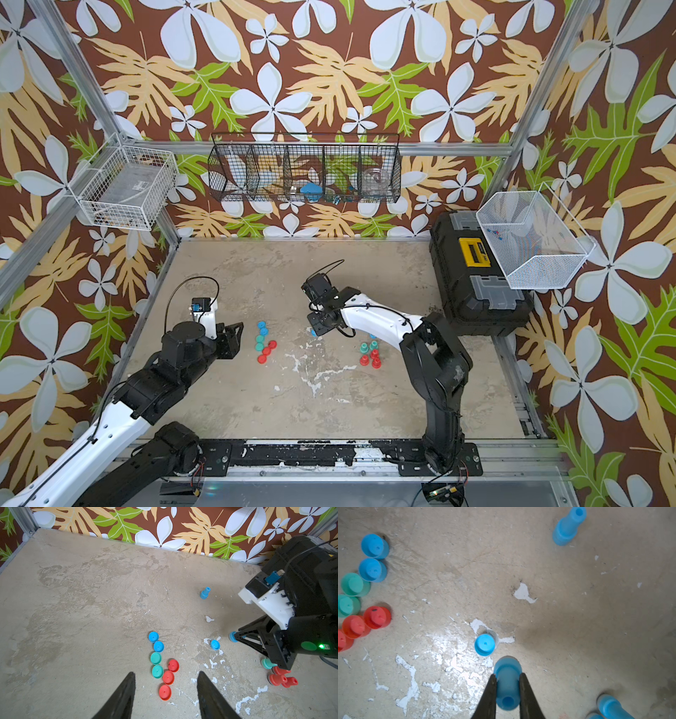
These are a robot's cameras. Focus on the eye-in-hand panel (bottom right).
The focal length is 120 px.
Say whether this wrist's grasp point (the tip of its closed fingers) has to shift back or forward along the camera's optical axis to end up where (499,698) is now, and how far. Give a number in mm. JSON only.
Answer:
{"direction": "back", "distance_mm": 17}

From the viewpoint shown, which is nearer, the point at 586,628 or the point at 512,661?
the point at 512,661

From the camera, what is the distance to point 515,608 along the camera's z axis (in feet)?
0.520

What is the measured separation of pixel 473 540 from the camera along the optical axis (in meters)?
0.155

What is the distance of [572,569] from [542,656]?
0.116 m

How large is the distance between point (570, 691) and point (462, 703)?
0.483ft

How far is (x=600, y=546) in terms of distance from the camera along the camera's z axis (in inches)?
6.40

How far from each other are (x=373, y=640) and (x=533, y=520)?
0.252 meters

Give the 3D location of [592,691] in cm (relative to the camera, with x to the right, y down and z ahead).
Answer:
(12.1, 10.2, 16.6)

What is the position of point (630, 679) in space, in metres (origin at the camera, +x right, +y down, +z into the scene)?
(0.176, 0.089, 0.168)

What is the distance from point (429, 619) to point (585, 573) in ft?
0.706

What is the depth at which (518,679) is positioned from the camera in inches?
3.55

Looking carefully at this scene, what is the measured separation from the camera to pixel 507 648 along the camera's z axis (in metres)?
0.159

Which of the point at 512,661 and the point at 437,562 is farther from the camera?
the point at 437,562

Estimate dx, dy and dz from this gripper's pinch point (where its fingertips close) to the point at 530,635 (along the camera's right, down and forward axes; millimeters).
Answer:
(33, -22, 65)

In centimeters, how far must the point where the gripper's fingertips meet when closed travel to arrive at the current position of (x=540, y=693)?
9.6

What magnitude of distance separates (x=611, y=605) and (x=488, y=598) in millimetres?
170

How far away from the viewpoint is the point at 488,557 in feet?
0.511

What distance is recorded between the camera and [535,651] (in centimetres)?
16.1

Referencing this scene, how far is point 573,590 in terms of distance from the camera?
16.2cm

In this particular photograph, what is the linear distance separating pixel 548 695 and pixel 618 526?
0.237 metres

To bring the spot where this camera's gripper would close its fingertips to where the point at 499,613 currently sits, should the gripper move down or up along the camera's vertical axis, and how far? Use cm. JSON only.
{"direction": "up", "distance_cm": 5.0}

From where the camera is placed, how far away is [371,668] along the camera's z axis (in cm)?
15.1

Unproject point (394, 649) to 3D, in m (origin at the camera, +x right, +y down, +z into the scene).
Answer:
(-0.144, 0.045, 0.152)

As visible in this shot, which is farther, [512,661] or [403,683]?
[403,683]
